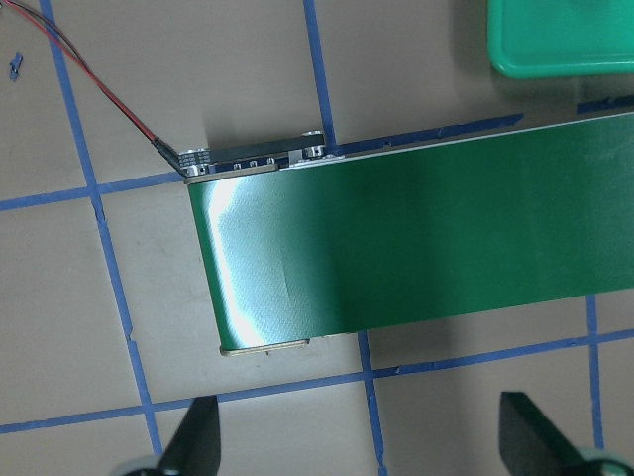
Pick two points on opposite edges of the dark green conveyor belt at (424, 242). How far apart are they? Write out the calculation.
Actual span ≈ 14.6 cm
Opposite edges: (410, 150), (437, 317)
Span in pixels = sqrt((437 - 410)^2 + (317 - 150)^2) = 169 px
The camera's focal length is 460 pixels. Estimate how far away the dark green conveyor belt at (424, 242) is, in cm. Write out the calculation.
Depth = focal length * actual span / span in pixels = 460 * 14.6 / 169 = 39.7 cm
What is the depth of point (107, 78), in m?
0.434
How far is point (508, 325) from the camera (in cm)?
48.1
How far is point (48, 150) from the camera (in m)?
0.446
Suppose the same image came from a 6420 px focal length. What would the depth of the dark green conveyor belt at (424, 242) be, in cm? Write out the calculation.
Depth = focal length * actual span / span in pixels = 6420 * 14.6 / 169 = 554.6 cm
